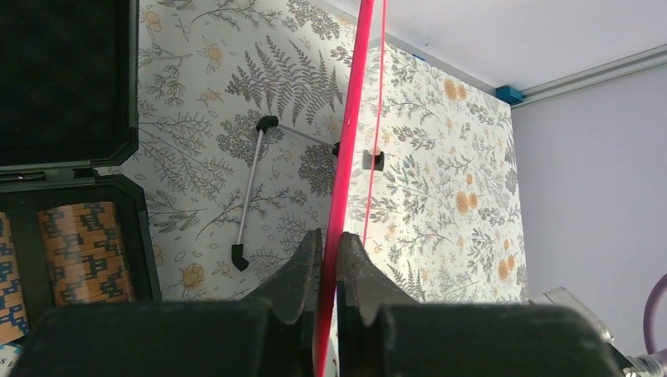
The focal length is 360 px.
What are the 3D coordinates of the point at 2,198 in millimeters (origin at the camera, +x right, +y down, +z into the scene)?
(-182, 6, 200)

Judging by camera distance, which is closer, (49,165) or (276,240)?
(49,165)

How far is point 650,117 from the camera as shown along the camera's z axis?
66.5 centimetres

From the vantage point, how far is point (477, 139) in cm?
68.3

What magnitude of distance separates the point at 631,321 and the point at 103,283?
0.872 m

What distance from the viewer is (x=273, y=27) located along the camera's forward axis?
1.324ft

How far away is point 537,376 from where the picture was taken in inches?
1.12

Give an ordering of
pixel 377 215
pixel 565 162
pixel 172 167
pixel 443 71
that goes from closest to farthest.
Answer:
pixel 172 167 → pixel 377 215 → pixel 443 71 → pixel 565 162

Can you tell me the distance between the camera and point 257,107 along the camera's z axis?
0.376m

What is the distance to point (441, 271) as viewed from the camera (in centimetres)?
55.0

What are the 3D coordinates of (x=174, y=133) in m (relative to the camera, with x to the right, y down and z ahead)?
(-0.139, -0.048, 0.316)

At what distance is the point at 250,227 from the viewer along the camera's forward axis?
352 millimetres

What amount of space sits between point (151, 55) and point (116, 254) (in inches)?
7.20

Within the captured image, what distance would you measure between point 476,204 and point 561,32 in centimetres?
31.4

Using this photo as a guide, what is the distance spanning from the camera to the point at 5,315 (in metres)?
0.183

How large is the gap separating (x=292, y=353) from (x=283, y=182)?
34.0cm

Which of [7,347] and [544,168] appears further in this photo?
[544,168]

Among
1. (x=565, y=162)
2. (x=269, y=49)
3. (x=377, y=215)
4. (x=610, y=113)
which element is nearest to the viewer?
(x=269, y=49)

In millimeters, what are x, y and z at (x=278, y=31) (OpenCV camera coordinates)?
(-61, -176, 407)

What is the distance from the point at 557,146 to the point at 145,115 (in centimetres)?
80.7

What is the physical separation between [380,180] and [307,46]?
0.192 meters

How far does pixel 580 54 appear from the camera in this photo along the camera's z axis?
661mm

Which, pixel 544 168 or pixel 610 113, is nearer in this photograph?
pixel 610 113
